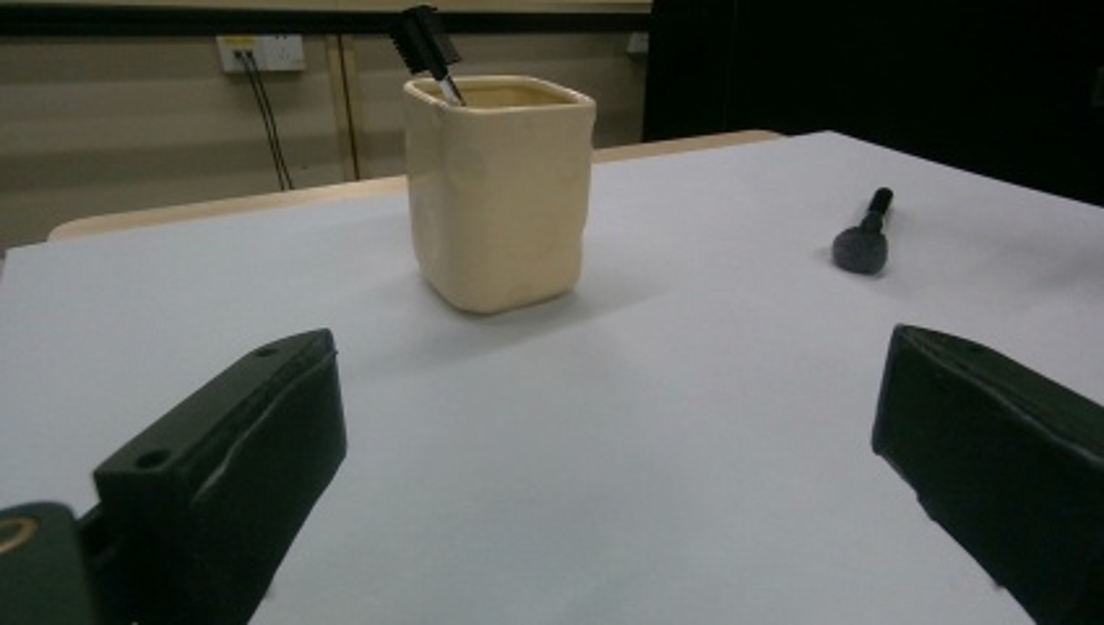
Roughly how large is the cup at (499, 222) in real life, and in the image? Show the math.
True size ≈ 13.4 cm
Edge pixels: (499, 76), (499, 308)
Apparent size = 308 - 76 = 232 px
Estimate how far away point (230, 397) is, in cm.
6.7
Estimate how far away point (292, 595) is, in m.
0.17
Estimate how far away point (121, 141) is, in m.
1.16
